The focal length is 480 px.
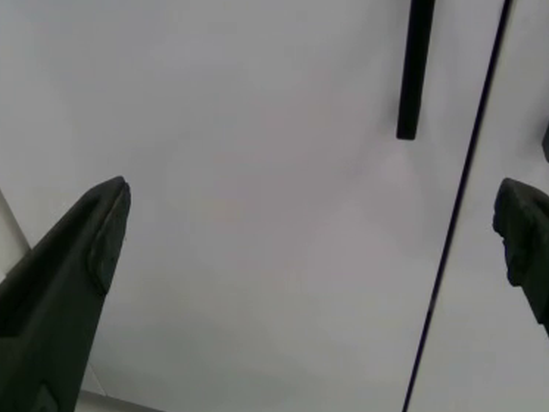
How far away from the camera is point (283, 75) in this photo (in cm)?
29.7

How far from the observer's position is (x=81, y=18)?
0.307m

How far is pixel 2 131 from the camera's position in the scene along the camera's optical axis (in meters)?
0.392

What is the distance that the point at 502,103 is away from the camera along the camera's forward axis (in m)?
0.280

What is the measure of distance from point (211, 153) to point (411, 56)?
0.161 meters

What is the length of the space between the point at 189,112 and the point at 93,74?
0.072 metres

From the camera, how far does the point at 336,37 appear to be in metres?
0.273

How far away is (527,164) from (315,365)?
0.967ft

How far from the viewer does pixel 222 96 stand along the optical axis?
31.7 cm

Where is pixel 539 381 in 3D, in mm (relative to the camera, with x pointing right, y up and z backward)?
(242, -161, -428)

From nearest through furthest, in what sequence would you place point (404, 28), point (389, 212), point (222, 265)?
1. point (404, 28)
2. point (389, 212)
3. point (222, 265)

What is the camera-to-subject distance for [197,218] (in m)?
0.396

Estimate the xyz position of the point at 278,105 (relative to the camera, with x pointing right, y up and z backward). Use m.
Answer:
(0.003, 0.065, -0.310)

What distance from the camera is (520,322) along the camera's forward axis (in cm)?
38.9

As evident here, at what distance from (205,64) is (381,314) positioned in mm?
260

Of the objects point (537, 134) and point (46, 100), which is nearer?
point (537, 134)

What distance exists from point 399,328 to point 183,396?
318mm

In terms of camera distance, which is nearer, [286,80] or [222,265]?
[286,80]

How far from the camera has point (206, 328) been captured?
0.493 metres

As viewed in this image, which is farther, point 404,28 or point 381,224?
point 381,224

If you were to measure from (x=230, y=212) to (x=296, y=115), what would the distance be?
108mm

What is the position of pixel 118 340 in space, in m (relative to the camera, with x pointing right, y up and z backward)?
(-0.182, -0.157, -0.556)

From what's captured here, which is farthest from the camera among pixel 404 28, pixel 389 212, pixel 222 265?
pixel 222 265
